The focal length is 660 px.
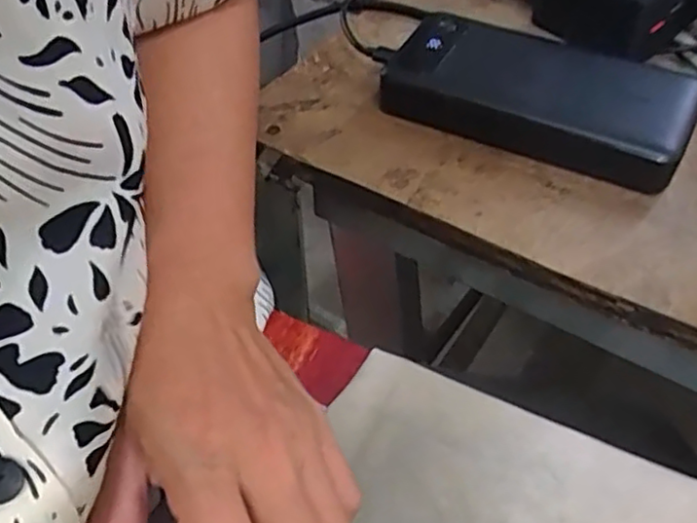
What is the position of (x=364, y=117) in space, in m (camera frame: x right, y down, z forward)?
(0.009, -0.079, 0.379)

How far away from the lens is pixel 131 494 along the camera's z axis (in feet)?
0.678

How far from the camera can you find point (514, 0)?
0.454 metres

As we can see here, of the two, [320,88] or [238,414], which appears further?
[320,88]

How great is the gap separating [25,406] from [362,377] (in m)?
0.155

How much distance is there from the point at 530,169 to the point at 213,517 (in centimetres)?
24.3

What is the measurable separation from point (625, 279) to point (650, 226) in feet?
0.131

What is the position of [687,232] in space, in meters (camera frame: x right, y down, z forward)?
(0.159, -0.012, 0.315)

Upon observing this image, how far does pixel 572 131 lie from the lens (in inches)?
13.12

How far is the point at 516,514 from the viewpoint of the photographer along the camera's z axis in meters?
0.247

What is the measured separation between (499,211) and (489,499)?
0.457 feet

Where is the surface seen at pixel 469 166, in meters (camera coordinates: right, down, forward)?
(0.063, -0.048, 0.350)

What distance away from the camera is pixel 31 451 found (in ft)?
0.567

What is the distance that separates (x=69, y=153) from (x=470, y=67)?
0.802 ft

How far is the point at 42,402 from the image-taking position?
175 mm

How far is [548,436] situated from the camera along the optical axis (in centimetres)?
28.0

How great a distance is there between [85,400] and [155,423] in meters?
0.021

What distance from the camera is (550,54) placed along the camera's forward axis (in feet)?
1.216

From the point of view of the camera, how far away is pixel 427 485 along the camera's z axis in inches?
10.01
